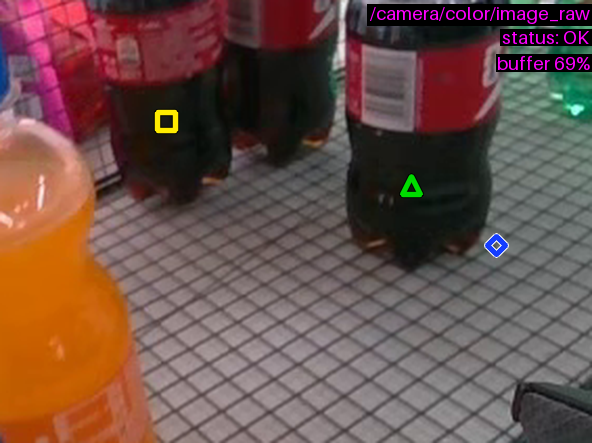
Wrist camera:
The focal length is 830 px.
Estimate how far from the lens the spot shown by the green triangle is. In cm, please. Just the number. 35.0
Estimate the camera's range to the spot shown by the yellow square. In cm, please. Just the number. 39.7
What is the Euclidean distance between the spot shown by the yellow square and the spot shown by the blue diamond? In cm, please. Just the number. 16.1
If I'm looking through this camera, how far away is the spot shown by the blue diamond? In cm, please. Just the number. 38.1
